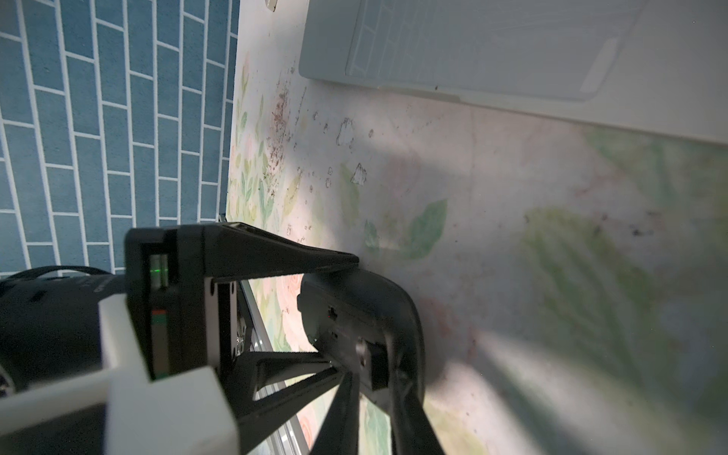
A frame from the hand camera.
**Suppose you drive the end effector forward by 1.2 cm. Would you still come up short of the mouse at (378,310)? Return JSON.**
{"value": true}

**Please estimate the fingertips' distance from the laptop at (512,58). I need it in cm. Return JSON.**
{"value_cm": 11.9}

**in gripper frame, up/down to the mouse at (378,310) (cm)? Return JSON. Use signs: + is down.**
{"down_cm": -0.5}

